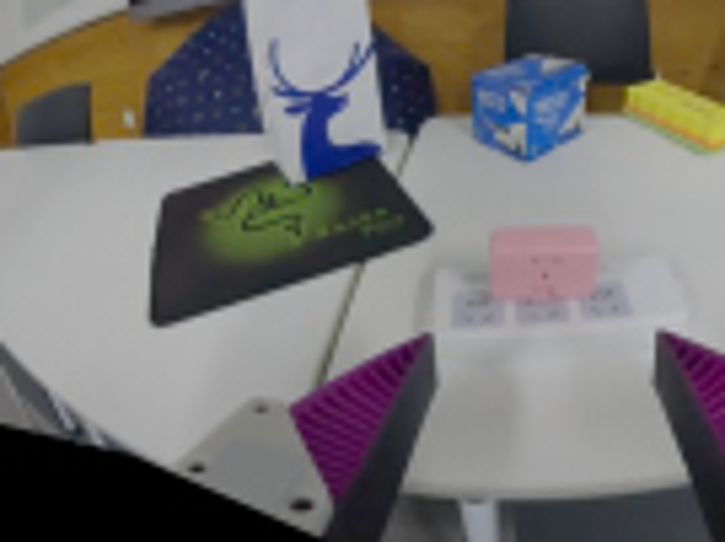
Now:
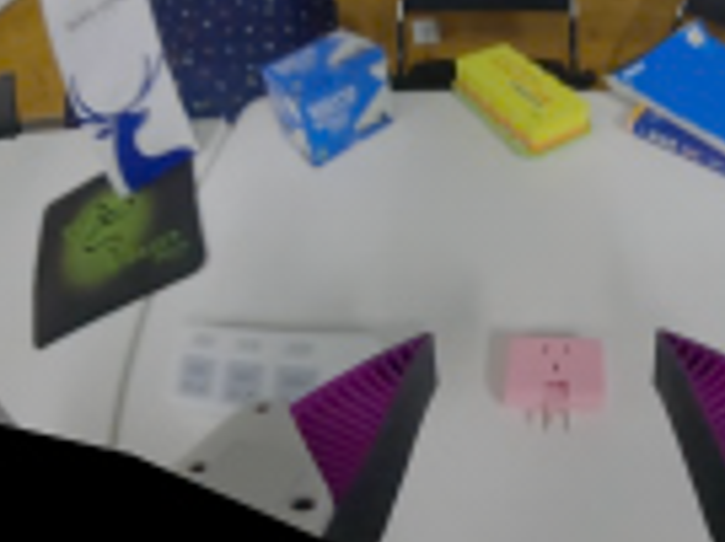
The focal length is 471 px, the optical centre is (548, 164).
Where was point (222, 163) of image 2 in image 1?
[415, 160]
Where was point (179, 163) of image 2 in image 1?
[365, 158]
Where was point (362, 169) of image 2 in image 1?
[570, 163]
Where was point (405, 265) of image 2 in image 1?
[642, 222]
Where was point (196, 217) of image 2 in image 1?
[405, 198]
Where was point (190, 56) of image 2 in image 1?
hidden
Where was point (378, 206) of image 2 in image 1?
[598, 186]
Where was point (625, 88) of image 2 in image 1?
out of view
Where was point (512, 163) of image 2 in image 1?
[693, 159]
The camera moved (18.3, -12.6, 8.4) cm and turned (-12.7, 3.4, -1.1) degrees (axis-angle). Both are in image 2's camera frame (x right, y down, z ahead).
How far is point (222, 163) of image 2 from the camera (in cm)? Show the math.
Match in image 1: (415, 160)
Lens distortion: too large to triangulate
Estimated depth ≈ 43.9 cm
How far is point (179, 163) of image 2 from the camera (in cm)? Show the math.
Match in image 1: (365, 158)
Lens distortion: too large to triangulate
Estimated depth ≈ 42.4 cm
